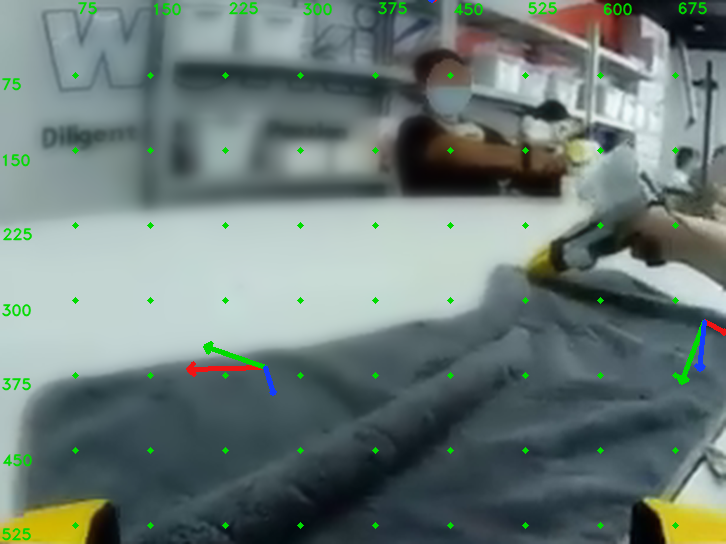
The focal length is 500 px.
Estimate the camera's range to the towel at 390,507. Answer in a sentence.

The depth is 8.8 inches.

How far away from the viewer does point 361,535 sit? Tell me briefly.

Depth: 8.0 inches.

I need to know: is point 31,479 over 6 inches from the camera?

yep

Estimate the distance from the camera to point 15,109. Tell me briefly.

78.8 inches from the camera.

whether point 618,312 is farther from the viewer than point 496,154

nope

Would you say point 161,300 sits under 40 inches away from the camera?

yep

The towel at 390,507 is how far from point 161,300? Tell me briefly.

Around 14.2 inches.

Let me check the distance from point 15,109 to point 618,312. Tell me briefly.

Around 106.1 inches.

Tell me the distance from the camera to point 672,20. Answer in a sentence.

I'd estimate 169.8 inches.

